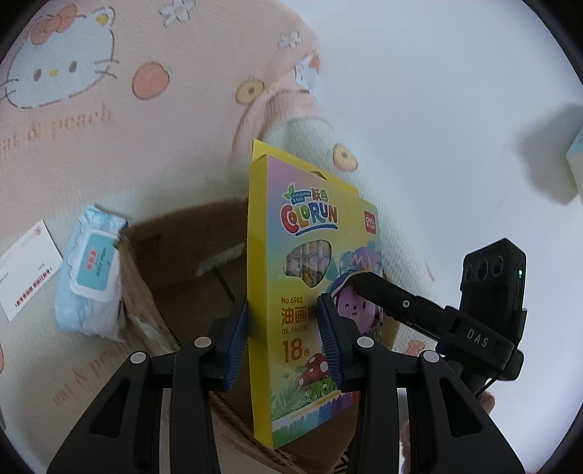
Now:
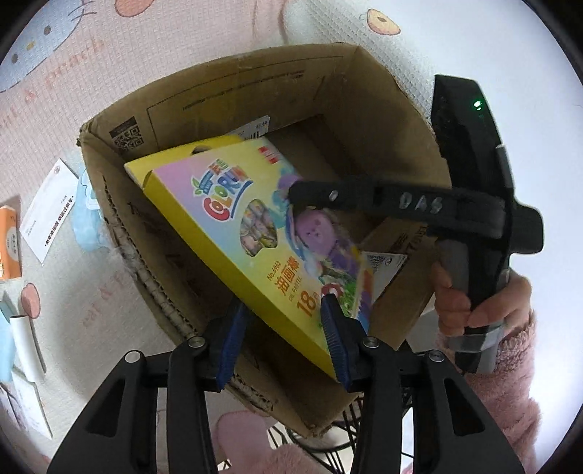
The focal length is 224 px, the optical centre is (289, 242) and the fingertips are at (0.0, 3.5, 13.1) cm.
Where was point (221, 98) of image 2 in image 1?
[219, 230]
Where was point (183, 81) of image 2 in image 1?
[199, 213]
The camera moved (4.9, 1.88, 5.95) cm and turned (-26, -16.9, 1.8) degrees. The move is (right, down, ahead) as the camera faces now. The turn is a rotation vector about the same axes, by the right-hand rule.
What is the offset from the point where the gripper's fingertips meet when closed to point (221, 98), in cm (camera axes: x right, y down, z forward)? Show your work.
Match in image 1: (219, 230)
Lens distortion: too large to triangulate
Estimated depth ≈ 15.4 cm
Right of the camera ≈ -5.7 cm
Down from the camera ≈ -12.1 cm
Offset = (right, down, depth) - fingertips = (-5.7, -12.1, 15.4) - (0.0, 3.5, 13.1) = (-5.7, -15.6, 2.3) cm
Between the fingers? no
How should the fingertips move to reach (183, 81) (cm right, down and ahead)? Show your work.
Match in image 1: (199, 213)
Lens distortion: too large to triangulate
Estimated depth ≈ 11.2 cm
Right of the camera ≈ -7.3 cm
Down from the camera ≈ -11.2 cm
Offset = (right, down, depth) - fingertips = (-7.3, -11.2, 11.2) - (0.0, 3.5, 13.1) = (-7.3, -14.7, -1.9) cm
Between the fingers? no
